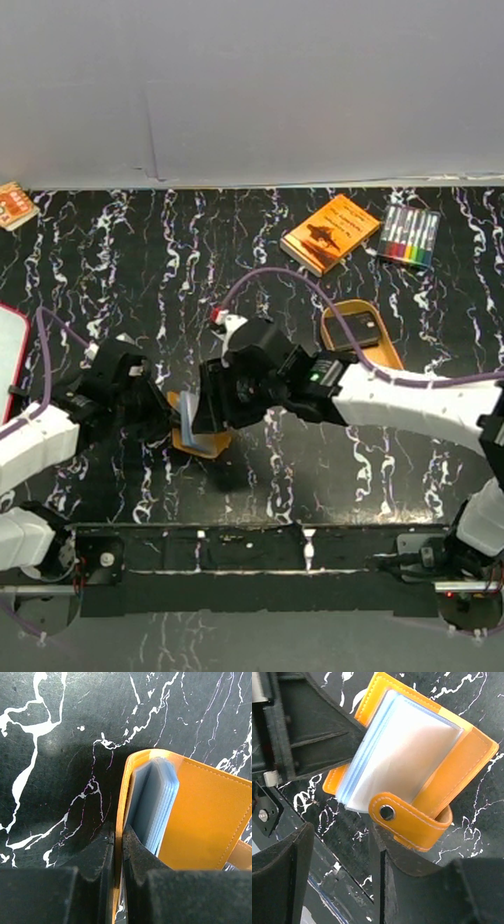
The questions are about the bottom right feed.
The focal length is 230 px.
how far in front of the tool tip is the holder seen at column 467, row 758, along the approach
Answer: 36 mm
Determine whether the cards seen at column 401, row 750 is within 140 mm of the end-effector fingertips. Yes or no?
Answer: yes
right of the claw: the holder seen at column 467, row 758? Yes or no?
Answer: yes
